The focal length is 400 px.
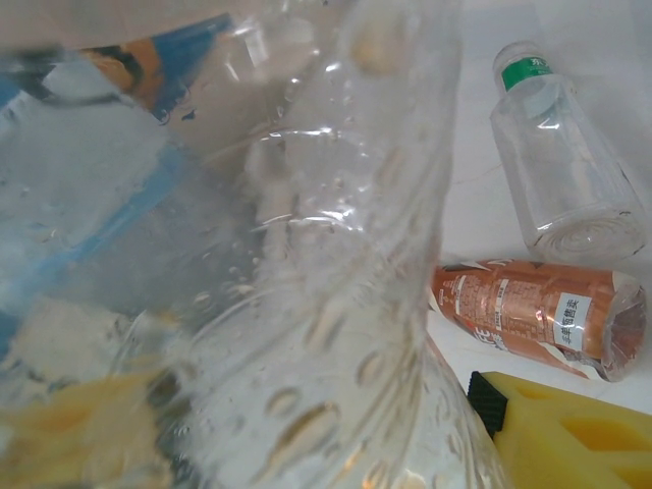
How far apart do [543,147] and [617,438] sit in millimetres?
230

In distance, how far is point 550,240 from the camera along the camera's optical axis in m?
0.230

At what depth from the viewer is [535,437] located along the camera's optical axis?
64 mm

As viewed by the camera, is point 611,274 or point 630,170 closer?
point 611,274

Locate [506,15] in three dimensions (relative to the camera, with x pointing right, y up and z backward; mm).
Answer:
(197, 246, -426)

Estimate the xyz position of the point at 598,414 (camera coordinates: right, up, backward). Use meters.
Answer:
(0.049, -0.030, -0.070)

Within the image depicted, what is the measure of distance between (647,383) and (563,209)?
10.4 cm

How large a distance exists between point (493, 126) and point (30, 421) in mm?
314

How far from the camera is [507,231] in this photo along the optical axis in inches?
12.18

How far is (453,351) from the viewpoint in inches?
11.52

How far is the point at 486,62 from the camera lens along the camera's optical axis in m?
0.413

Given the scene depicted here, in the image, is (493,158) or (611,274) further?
(493,158)

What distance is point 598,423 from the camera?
7.0 cm

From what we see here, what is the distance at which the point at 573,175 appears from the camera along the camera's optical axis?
23.0cm

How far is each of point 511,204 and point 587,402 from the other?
0.274 m

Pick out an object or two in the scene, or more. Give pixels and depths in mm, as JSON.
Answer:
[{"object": "brown-labelled bottle", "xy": [540, 316], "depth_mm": 208}, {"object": "green cap", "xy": [527, 70], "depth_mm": 309}]

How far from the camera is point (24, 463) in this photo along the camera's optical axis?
2.36 inches

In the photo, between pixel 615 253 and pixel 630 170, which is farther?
pixel 630 170
